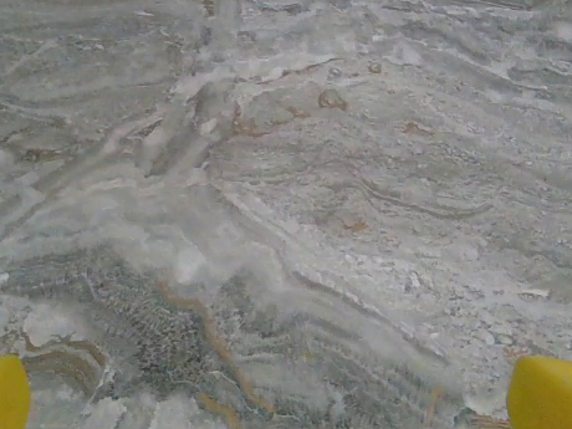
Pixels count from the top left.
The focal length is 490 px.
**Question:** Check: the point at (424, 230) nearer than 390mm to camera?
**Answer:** yes

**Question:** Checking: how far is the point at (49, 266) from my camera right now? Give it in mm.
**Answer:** 185mm

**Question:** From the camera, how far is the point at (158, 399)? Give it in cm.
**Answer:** 15.5cm

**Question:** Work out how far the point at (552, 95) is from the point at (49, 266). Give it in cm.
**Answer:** 23.9cm

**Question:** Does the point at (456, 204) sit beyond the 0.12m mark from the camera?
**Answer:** yes

